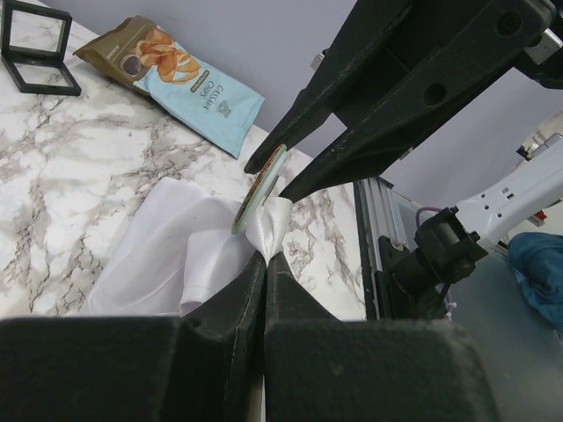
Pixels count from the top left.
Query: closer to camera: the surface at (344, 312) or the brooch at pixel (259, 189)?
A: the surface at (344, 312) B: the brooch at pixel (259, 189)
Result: B: the brooch at pixel (259, 189)
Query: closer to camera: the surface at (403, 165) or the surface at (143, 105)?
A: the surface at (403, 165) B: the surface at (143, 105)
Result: B: the surface at (143, 105)
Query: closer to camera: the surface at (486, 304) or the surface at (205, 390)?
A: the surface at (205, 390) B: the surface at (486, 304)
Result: A: the surface at (205, 390)
